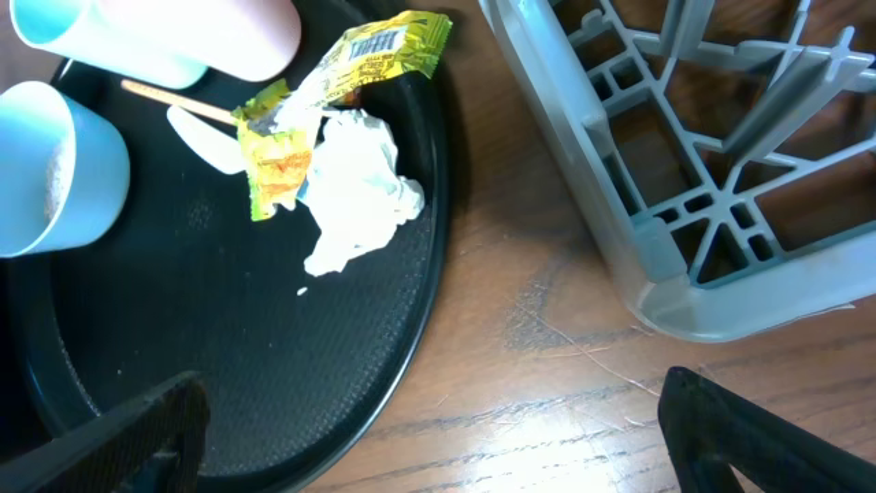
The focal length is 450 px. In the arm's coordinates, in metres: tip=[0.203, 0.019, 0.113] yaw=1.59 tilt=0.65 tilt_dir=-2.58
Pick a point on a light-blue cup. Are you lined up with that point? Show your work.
Light-blue cup: at (44, 118)
Where the gripper would land if lowered vertically: (530, 347)
Offset right in the picture ≈ -0.322 m
Offset up in the picture ≈ 0.142 m
Picture right, in the arm's axes = (cos(yaw), sin(yaw)) = (cos(1.59), sin(1.59)) = (-0.019, 1.000)
Picture up, in the arm's axes = (-sin(yaw), cos(yaw)) = (-1.000, -0.019)
Move = offset right * picture right + offset up * picture up = -0.322 * (-0.019, 1.000) + 0.142 * (-1.000, -0.019) = (-0.136, -0.325) m
Goal = tip + move = (0.203, 0.019) + (-0.136, -0.325) = (0.067, -0.306) m
Distance to move = sqrt((-0.136)^2 + (-0.325)^2) = 0.352 m
Lined up (within 0.02 m)? 0.352 >= 0.02, so no
